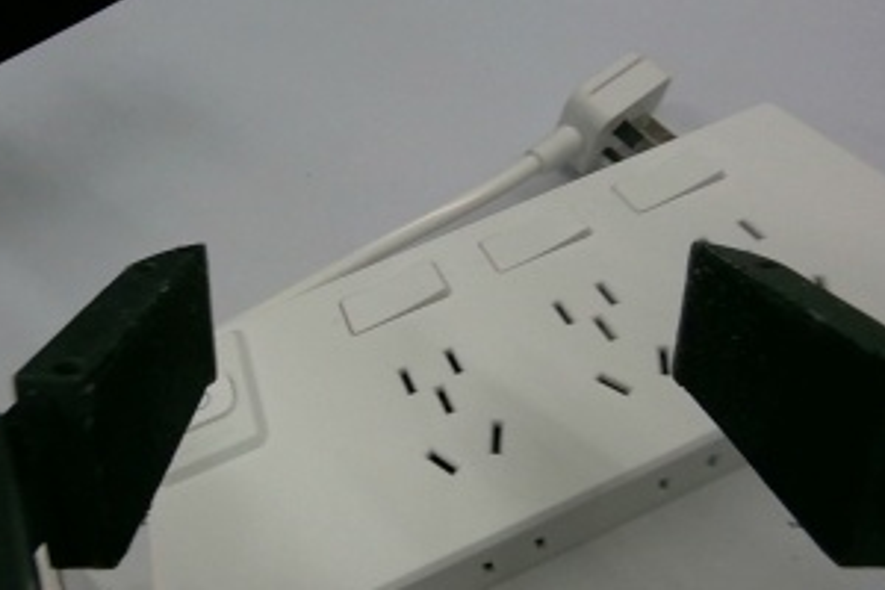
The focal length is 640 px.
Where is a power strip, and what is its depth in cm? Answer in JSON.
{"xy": [446, 420], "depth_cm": 15.2}
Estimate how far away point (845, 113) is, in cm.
22.7
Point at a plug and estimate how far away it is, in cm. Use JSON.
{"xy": [609, 128], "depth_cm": 21.0}
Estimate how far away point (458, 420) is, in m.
0.151
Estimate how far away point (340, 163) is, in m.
0.267
